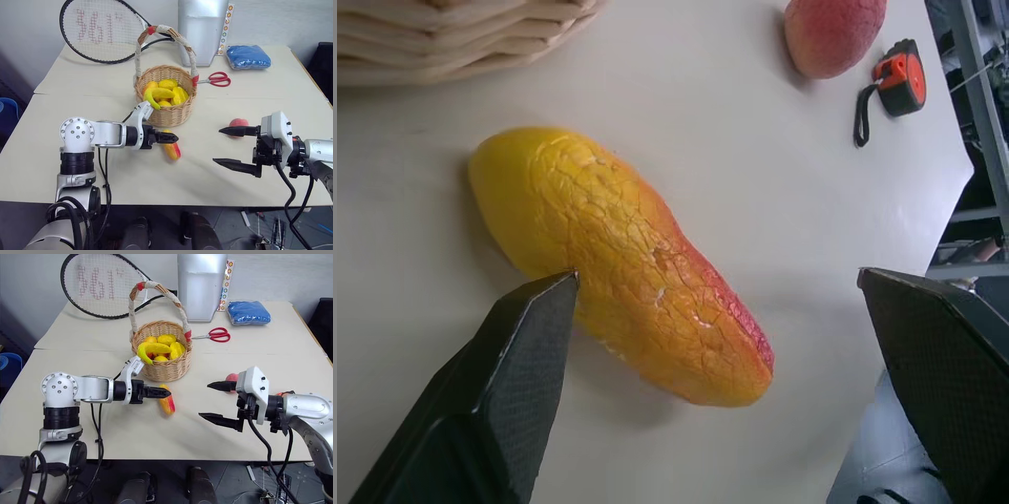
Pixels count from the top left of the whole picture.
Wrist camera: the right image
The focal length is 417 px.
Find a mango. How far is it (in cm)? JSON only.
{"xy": [626, 264], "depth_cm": 10.8}
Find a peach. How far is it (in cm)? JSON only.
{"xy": [833, 33], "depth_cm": 25.4}
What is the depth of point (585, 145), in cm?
11.2
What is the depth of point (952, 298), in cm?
7.1
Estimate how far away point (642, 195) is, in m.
0.115
